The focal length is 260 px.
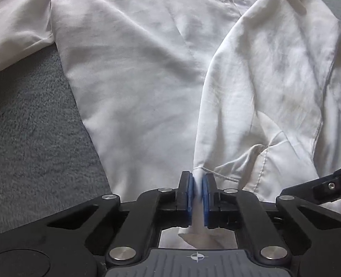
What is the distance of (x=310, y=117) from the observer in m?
0.23

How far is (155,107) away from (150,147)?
33 mm

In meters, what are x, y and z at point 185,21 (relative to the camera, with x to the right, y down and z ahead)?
(0.013, -0.117, 0.238)

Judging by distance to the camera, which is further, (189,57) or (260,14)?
(260,14)

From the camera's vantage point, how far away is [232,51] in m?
0.23

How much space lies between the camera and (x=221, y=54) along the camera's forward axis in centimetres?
22.4

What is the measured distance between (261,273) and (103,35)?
19.7 centimetres

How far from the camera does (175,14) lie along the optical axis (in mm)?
237

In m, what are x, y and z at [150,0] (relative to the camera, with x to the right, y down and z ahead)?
(-0.023, -0.140, 0.235)

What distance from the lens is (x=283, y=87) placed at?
0.24 meters

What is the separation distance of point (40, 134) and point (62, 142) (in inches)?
0.70

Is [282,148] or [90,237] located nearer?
[90,237]

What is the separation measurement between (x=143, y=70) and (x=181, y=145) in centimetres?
6.8

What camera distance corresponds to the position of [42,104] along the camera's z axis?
169 millimetres

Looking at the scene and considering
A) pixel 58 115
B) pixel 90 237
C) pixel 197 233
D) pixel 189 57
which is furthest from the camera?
pixel 189 57

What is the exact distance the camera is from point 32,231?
6.9cm

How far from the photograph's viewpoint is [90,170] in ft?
0.54

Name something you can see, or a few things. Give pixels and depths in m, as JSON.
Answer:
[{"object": "grey bed", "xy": [9, 140], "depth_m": 0.152}, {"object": "white shirt", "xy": [142, 38], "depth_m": 0.208}]
